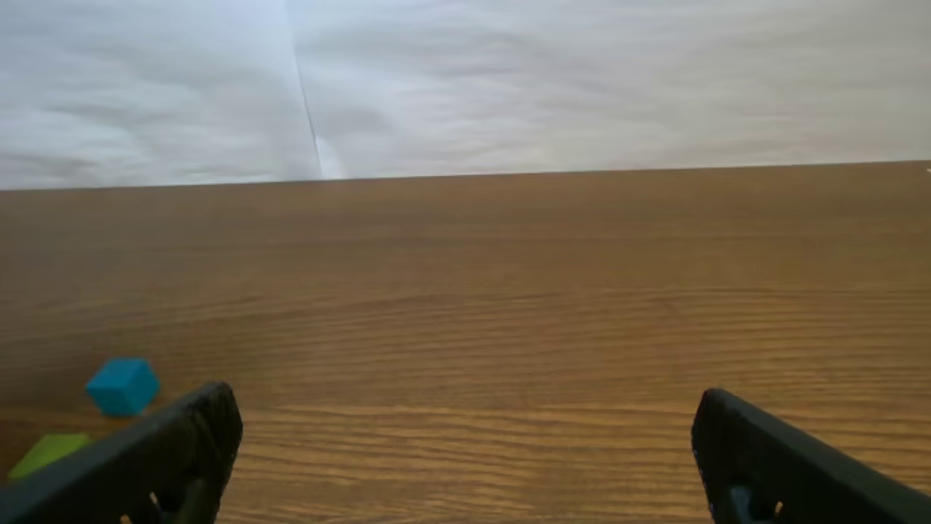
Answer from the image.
If the camera pans right, will the green cube located at (x=56, y=446) drift toward the middle of the frame? no
Someone sharing the camera's viewpoint is told to glance toward the blue block located at (x=124, y=383). With 12 o'clock straight ahead, should they glance nearer 9 o'clock or 3 o'clock? 9 o'clock
